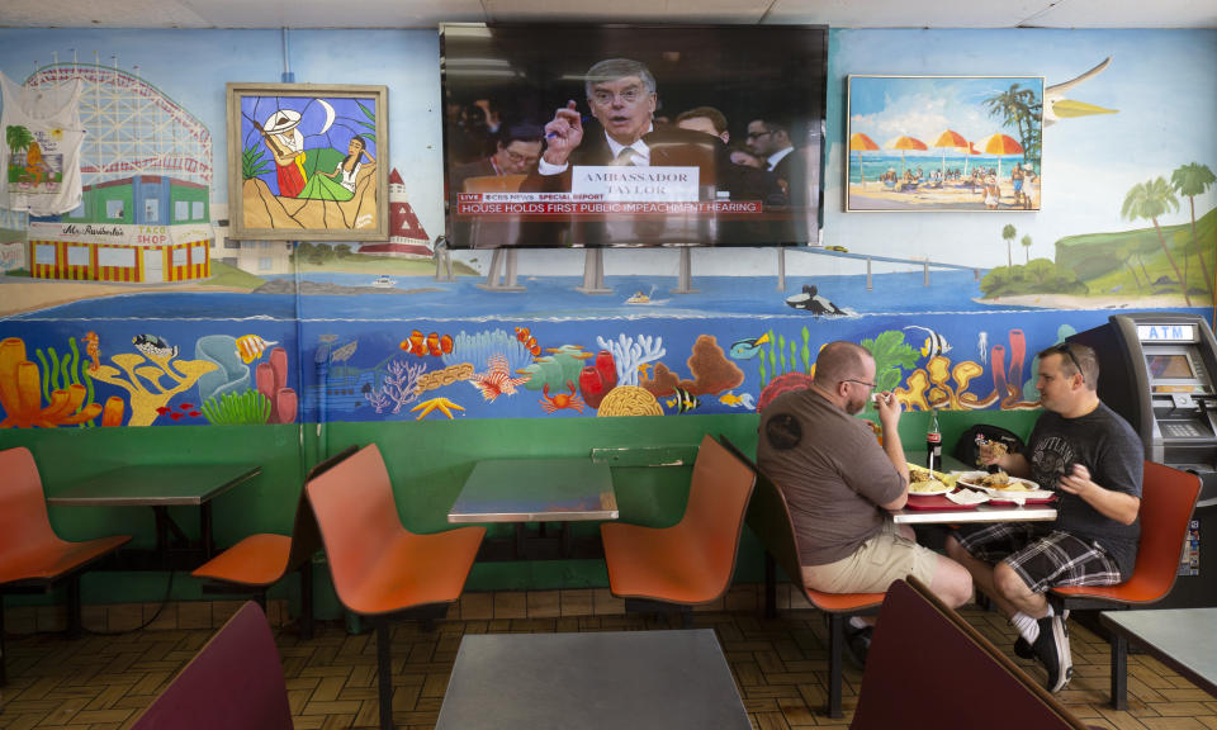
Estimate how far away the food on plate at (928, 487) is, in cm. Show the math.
Endpoints: (908, 489), (955, 485)
True size ≈ 19.9 cm
Size in the image = sqrt((955 - 908)^2 + (489 - 485)^2) = 47 px
Focal length ≈ 680 px
Depth = focal length * true size / size in the image = 680 * 19.9 / 47 = 287.9 cm
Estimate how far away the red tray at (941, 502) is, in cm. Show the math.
Endpoints: (906, 505), (977, 505)
True size ≈ 29.2 cm
Size in the image = 977 - 906 = 71 px
Depth = focal length * true size / size in the image = 680 * 29.2 / 71 = 279.7 cm
